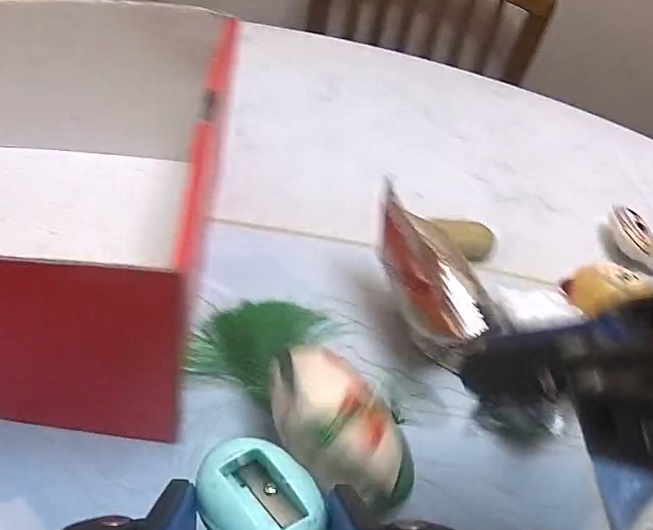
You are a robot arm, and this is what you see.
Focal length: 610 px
So how far away from us is the point at 524,429 in this picture (cm)?
30.7 centimetres.
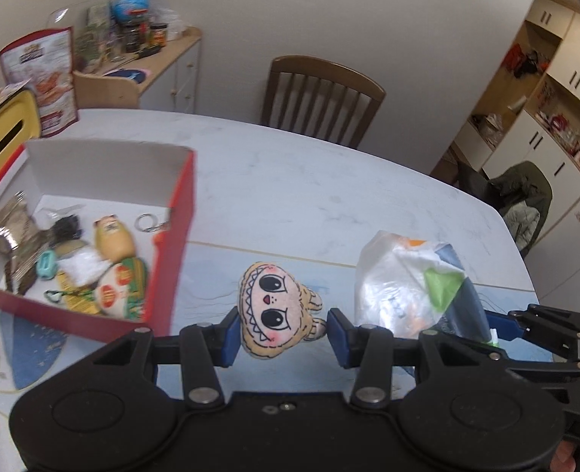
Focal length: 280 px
So how far away from us is the point at 76,337 in this picture (cm)?
24.3 centimetres.
